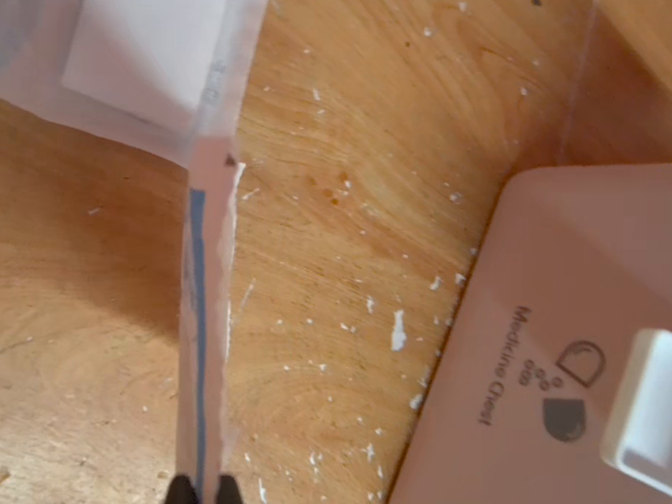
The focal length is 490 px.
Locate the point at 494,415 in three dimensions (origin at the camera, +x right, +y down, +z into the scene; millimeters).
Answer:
(68, 69, 259)

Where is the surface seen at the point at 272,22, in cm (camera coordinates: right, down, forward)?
(-2.7, -9.1, 20.5)

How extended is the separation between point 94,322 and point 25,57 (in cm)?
9.1

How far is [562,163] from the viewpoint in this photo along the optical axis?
1.121 ft

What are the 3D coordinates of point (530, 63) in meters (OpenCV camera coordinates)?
(0.104, -0.101, 0.312)

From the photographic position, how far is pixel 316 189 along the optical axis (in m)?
0.229

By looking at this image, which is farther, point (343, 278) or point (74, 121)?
point (343, 278)

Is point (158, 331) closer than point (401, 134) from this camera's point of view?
Yes

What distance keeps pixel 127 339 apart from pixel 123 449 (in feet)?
0.136

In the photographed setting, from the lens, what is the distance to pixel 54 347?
0.162 m

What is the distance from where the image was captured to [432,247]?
28.0 centimetres

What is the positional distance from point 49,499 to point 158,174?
0.397 feet

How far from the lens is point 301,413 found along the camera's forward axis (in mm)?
239

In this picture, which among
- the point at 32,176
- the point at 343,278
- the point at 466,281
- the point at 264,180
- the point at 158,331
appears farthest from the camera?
the point at 466,281

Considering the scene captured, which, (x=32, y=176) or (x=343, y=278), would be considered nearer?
(x=32, y=176)

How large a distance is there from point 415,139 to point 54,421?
0.204 meters

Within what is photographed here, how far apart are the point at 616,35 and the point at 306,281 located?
0.873ft

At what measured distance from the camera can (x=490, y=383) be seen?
26.6 cm

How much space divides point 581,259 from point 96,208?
215mm

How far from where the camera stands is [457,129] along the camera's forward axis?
0.282 meters

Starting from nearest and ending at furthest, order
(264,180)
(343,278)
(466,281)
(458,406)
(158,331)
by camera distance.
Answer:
1. (158,331)
2. (264,180)
3. (343,278)
4. (458,406)
5. (466,281)

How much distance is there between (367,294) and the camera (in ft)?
0.839

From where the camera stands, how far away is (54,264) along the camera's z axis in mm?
158
